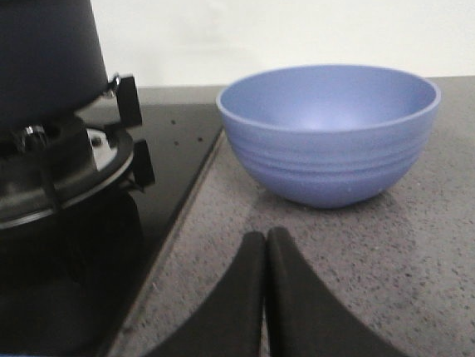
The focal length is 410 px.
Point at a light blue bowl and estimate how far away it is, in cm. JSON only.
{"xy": [328, 132], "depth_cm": 21.5}
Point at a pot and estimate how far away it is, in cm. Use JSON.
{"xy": [45, 49], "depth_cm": 26.8}
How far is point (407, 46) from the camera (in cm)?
56.8
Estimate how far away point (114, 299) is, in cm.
20.9
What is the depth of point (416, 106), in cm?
29.4
